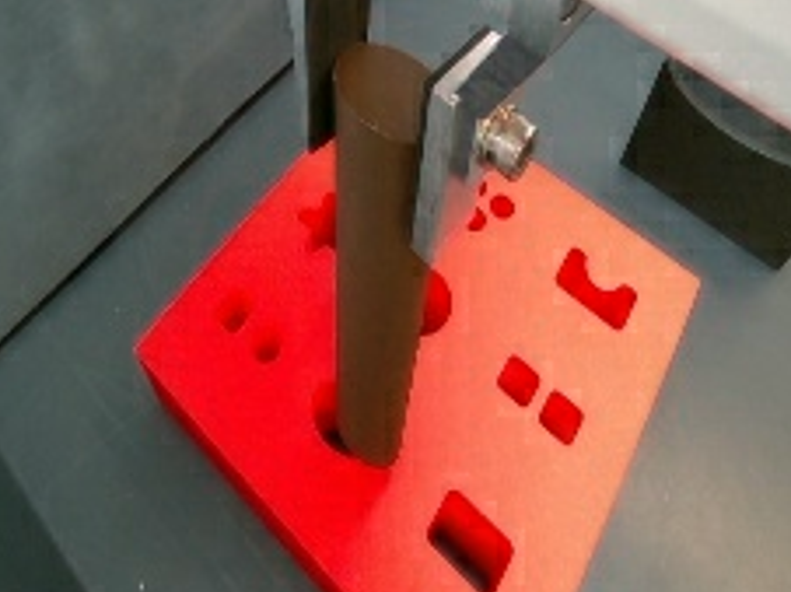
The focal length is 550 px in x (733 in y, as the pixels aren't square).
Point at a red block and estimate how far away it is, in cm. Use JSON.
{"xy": [428, 583], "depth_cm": 24.6}
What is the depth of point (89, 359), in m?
0.351
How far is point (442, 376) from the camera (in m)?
0.290
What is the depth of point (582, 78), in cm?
46.5
